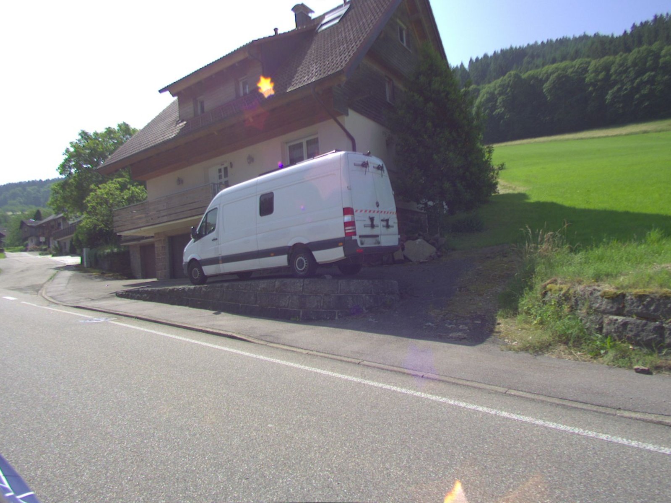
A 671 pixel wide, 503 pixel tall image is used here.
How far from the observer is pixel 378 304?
8.85m

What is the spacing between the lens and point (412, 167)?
1469 cm

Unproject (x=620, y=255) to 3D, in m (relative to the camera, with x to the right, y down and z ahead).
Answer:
(4.83, 0.07, 7.25)

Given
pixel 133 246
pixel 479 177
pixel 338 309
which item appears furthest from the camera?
pixel 133 246

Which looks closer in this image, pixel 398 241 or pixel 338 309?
pixel 338 309

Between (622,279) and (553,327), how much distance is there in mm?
1110

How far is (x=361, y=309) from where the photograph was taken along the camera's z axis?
8.69 meters

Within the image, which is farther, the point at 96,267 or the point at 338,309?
the point at 96,267

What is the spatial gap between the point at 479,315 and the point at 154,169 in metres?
16.2

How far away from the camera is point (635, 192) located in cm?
1731

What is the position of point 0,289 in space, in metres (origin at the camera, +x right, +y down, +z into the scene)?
(-18.24, 1.99, 22.26)

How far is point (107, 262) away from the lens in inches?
1087

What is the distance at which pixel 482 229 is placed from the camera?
15266mm

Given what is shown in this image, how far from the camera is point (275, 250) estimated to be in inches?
387

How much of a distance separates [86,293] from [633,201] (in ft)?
69.9

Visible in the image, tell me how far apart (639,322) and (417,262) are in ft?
22.7

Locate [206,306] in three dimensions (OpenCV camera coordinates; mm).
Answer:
(-3387, 1400, 10912)

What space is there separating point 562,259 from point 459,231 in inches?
303

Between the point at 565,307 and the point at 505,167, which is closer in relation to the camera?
the point at 565,307

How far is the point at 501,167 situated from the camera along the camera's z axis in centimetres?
1550

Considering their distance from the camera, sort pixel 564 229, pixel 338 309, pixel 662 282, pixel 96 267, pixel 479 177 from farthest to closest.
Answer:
1. pixel 96 267
2. pixel 479 177
3. pixel 564 229
4. pixel 338 309
5. pixel 662 282

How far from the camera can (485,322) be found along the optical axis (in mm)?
7263

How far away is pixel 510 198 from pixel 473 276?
15.4 m
